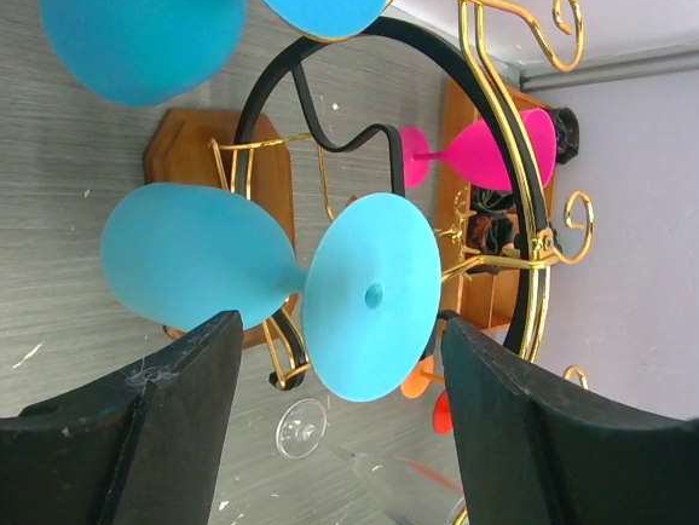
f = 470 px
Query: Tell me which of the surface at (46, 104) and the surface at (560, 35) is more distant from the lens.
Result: It's the surface at (560, 35).
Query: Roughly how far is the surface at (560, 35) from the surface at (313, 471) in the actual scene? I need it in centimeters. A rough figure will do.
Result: Straight line: 64 centimeters.
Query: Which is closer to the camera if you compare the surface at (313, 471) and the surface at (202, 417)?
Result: The surface at (202, 417) is closer.
